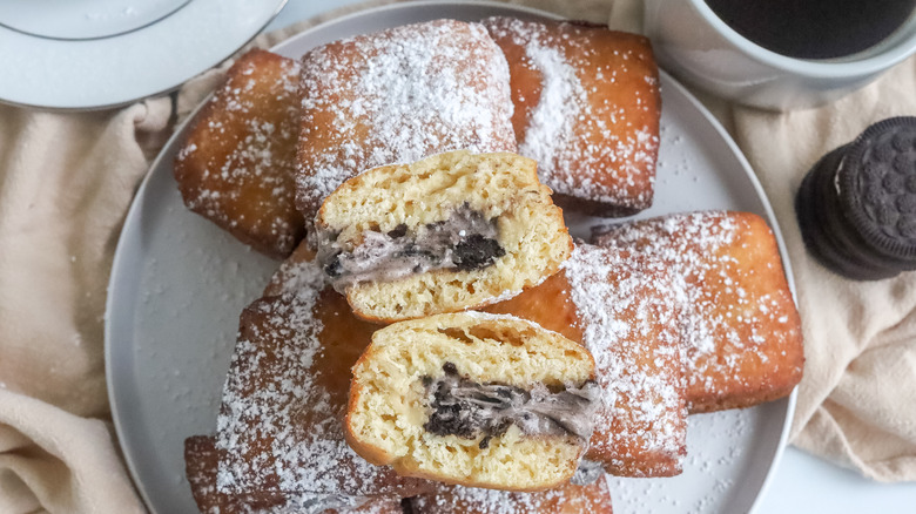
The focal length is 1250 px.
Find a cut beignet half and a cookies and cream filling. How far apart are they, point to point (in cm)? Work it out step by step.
Cut beignet half: at (439, 234), depth ~ 38.4 cm
Cookies and cream filling: at (413, 250), depth ~ 38.5 cm
Difference across the image ~ 0.9 cm
Depth difference = 38.5 - 38.4 = 0.1 cm
Straight-line distance = sqrt(difference across the image**2 + depth difference**2) = sqrt(0.9**2 + 0.1**2) = 0.9 cm
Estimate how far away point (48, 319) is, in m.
0.475
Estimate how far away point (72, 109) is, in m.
0.470
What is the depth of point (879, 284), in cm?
48.6
